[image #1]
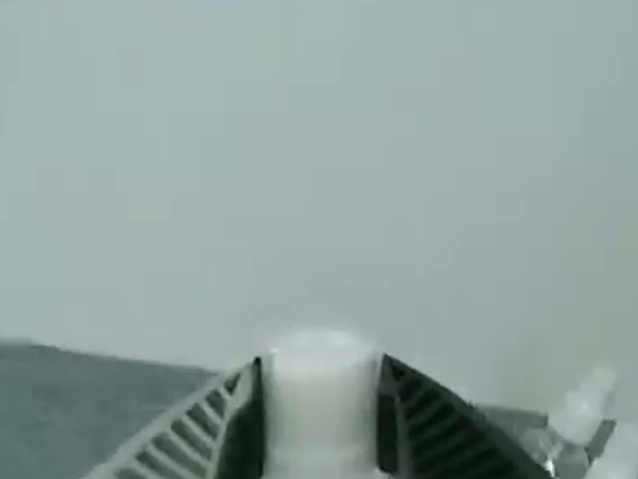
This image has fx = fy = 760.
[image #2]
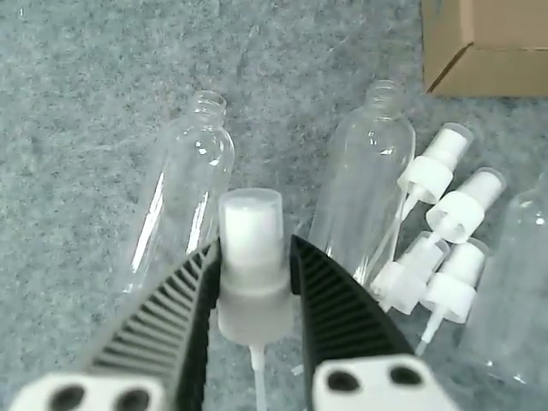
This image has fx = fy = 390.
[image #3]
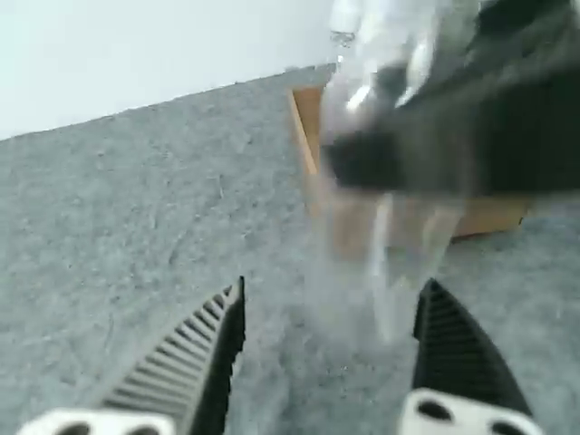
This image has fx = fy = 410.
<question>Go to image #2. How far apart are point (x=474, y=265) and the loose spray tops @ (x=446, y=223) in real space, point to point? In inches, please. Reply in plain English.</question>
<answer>About 1.0 inches apart.</answer>
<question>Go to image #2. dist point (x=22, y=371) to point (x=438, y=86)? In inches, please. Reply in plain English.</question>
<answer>Roughly 10.9 inches.</answer>
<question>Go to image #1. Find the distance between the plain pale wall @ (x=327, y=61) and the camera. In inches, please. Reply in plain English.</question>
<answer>It's roughly 20.9 inches from the lens.</answer>
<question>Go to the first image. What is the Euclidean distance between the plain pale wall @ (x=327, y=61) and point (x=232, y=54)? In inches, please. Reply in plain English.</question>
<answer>It comes to 2.6 inches.</answer>
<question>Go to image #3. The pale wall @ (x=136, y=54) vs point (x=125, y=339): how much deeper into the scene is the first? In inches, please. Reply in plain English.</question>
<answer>Estimated 8.3 inches.</answer>
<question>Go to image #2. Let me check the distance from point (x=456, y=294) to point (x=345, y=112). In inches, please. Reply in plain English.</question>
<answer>That's roughly 4.5 inches.</answer>
